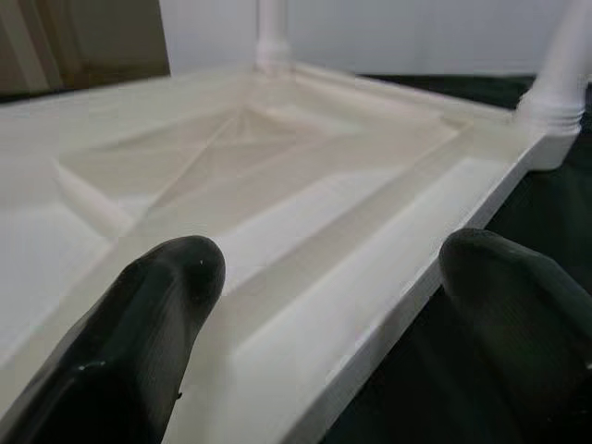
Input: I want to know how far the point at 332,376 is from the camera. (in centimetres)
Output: 11.0 centimetres
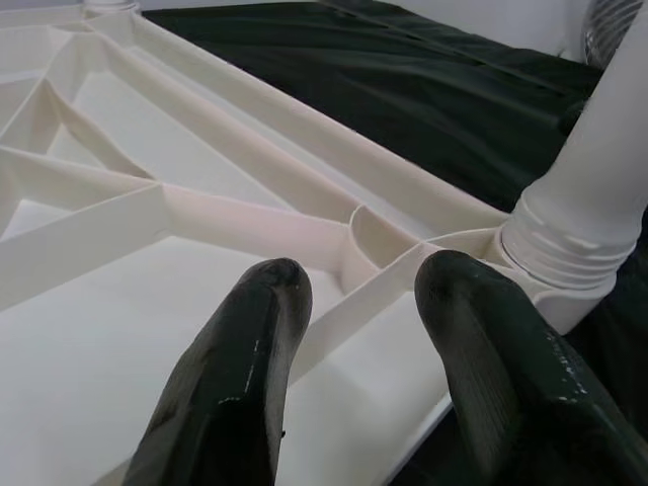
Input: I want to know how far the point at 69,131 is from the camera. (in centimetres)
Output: 26.7 centimetres
